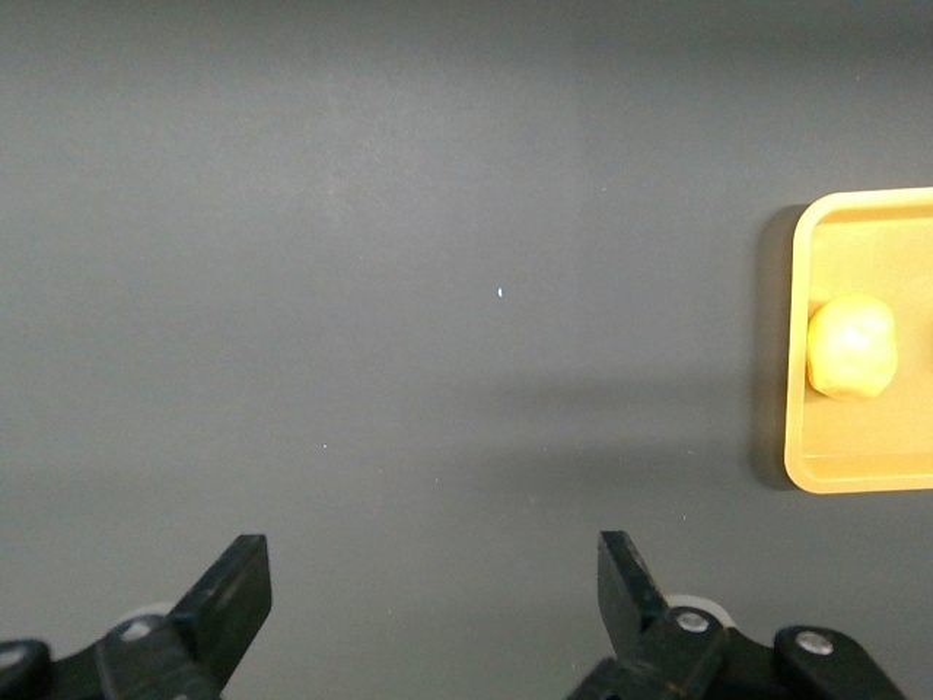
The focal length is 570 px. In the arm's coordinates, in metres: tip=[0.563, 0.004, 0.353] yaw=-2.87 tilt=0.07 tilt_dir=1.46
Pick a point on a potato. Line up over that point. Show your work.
Potato: pixel (852, 346)
Going straight down, the gripper lands at: (469, 366)
Offset right in the image ≈ 0.313 m
Offset up in the image ≈ 0.020 m
Image right, in the arm's axes = (cos(yaw), sin(yaw)) = (cos(-2.87), sin(-2.87)) = (-0.963, -0.268)
Image up, in the arm's axes = (-sin(yaw), cos(yaw)) = (0.268, -0.963)
Move = offset right * image right + offset up * image up = 0.313 * (-0.963, -0.268) + 0.020 * (0.268, -0.963) = (-0.296, -0.103) m
New position = tip + move = (0.563, 0.004) + (-0.296, -0.103) = (0.267, -0.099) m
Length of the move = sqrt((-0.296)^2 + (-0.103)^2) = 0.313 m
Lined up before moving (within 0.02 m)? 0.313 >= 0.02, so no
